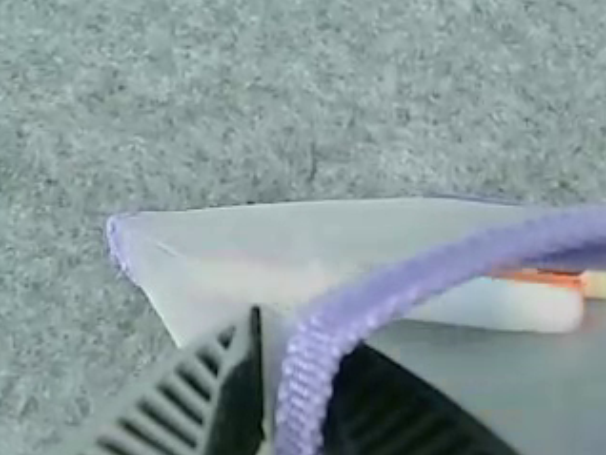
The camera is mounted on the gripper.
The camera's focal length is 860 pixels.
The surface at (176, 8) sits 32.9 centimetres from the camera.
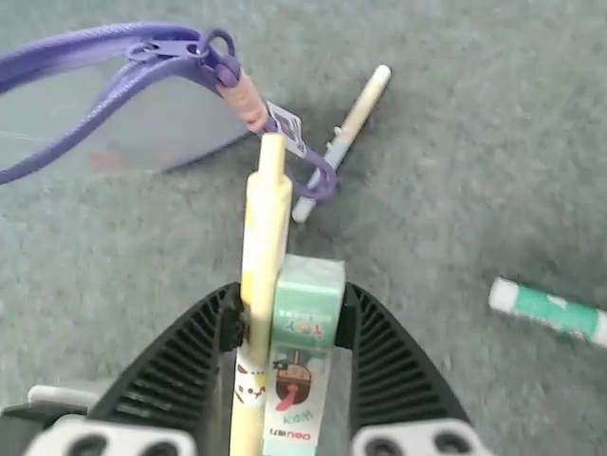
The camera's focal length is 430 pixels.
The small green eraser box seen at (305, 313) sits 12.3 centimetres from the camera.
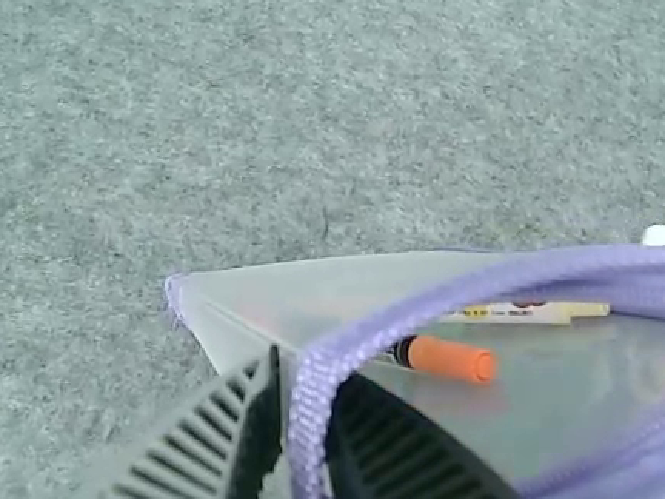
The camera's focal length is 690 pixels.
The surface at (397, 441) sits 10.4 centimetres from the camera.
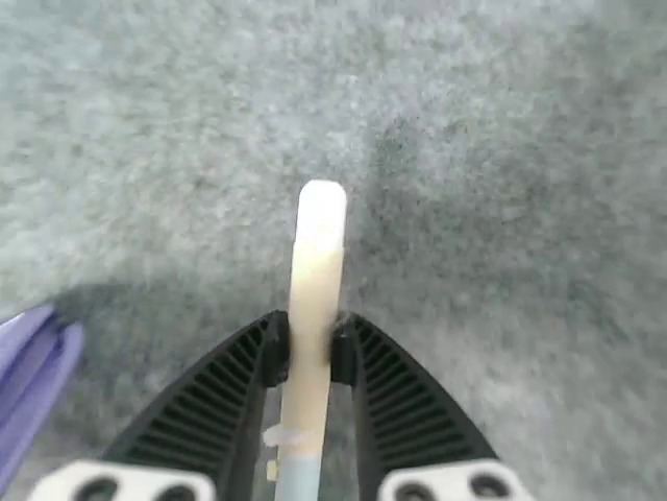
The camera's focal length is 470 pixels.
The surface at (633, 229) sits 12.9 centimetres from the camera.
